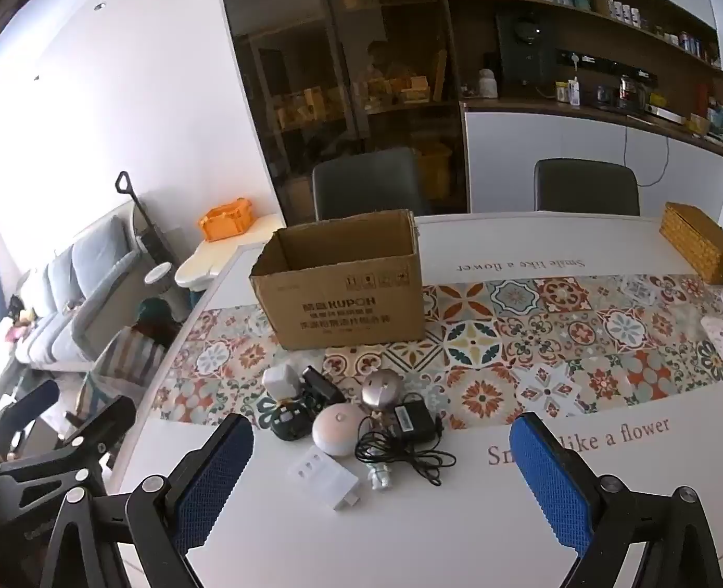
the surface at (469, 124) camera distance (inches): 40
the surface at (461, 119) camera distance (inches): 42
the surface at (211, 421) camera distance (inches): 17
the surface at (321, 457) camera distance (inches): 13
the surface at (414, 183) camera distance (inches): 42
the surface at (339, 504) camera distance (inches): 12
